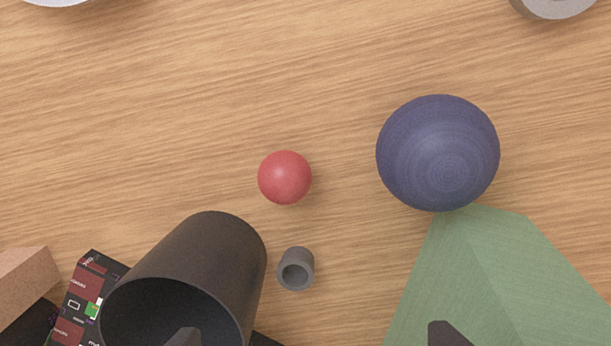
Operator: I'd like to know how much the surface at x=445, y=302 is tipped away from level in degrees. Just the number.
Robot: 90
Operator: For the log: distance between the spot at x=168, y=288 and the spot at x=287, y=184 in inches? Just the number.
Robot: 6
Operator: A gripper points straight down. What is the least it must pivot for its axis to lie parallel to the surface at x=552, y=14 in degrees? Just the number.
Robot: 90
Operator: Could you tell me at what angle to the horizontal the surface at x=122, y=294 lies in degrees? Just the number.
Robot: 88
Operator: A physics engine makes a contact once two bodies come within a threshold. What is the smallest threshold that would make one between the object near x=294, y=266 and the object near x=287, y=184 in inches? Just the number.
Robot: 2
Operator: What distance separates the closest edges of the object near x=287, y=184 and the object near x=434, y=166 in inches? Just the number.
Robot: 2
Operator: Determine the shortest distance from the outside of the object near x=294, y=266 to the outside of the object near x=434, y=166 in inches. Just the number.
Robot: 4
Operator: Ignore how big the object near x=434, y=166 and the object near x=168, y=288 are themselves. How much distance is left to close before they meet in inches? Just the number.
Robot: 4
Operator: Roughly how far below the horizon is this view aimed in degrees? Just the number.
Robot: 68
